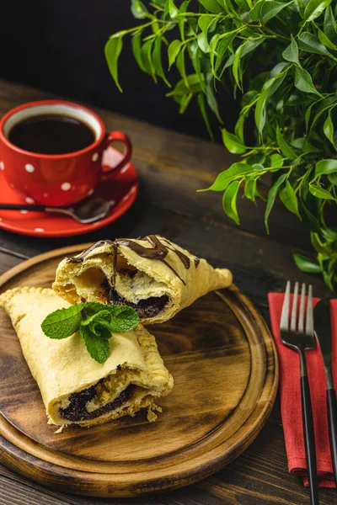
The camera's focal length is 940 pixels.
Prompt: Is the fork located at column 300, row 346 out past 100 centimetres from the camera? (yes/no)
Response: No

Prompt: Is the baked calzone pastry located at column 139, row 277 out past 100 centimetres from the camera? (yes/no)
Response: No

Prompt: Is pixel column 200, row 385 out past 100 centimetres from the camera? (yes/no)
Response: No

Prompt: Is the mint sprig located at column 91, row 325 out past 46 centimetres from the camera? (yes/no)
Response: Yes

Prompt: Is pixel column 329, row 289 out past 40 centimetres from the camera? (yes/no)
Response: Yes

